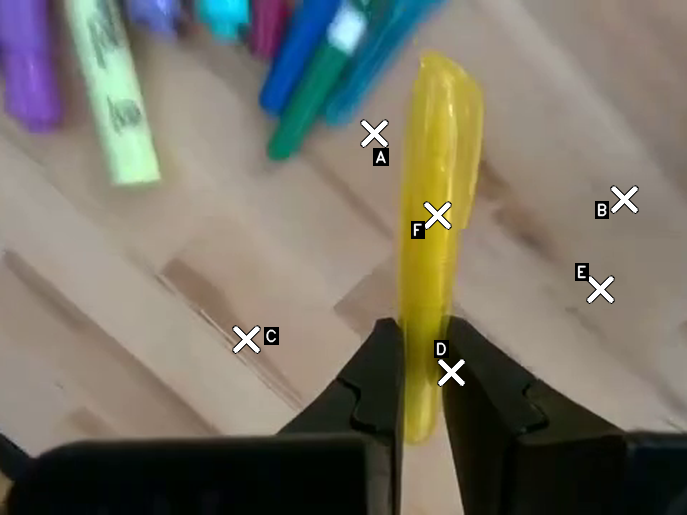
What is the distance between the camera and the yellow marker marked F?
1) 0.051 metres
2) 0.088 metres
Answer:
2
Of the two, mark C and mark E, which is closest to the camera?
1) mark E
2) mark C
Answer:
1
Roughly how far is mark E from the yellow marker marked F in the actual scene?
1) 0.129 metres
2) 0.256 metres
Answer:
1
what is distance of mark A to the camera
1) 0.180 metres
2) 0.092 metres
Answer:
1
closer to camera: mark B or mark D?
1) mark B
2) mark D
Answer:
2
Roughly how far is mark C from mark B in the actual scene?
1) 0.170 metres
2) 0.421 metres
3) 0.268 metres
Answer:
1
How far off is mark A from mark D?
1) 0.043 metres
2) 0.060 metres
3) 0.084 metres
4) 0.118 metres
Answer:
4
